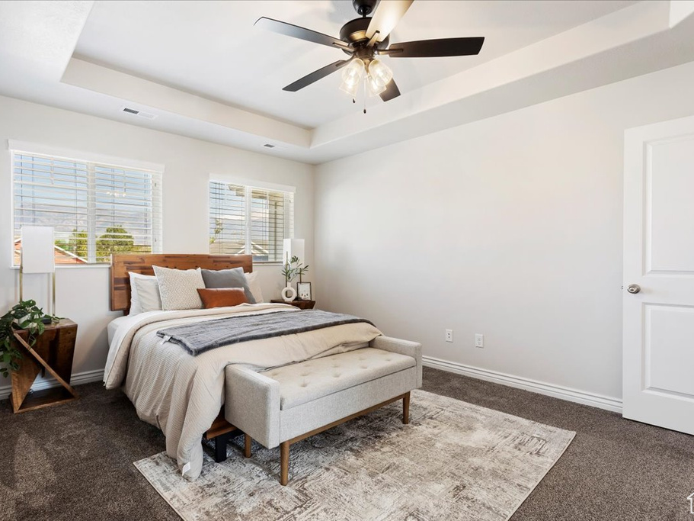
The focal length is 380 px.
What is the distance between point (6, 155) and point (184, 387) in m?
2.69

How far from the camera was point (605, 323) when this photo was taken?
3.05 m

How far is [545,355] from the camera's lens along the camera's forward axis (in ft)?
11.0

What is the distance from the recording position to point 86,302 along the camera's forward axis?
11.3 feet

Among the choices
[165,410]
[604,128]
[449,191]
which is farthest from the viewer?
[449,191]

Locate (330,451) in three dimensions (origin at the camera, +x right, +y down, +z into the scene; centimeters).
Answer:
(-10, 115, 228)

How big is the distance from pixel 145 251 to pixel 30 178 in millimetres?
1146

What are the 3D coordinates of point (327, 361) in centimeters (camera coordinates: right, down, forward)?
(-13, 69, 258)

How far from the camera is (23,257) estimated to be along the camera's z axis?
290cm

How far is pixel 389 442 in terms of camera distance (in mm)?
2409

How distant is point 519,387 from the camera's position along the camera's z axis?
3476 millimetres

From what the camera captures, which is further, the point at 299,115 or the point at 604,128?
the point at 299,115

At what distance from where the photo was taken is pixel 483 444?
95.3 inches

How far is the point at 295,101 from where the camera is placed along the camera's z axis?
12.2 feet

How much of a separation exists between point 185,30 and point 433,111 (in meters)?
2.12

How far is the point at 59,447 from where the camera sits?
224 cm

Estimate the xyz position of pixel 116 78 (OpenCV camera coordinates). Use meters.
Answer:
(-1.91, -1.50, 3.05)

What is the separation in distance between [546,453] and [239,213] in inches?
154

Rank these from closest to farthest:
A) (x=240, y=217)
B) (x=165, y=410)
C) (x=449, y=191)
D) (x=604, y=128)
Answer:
(x=165, y=410) < (x=604, y=128) < (x=449, y=191) < (x=240, y=217)

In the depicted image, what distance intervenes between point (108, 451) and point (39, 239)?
71.9 inches

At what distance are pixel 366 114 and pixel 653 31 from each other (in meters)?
2.29

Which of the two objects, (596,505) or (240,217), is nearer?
(596,505)
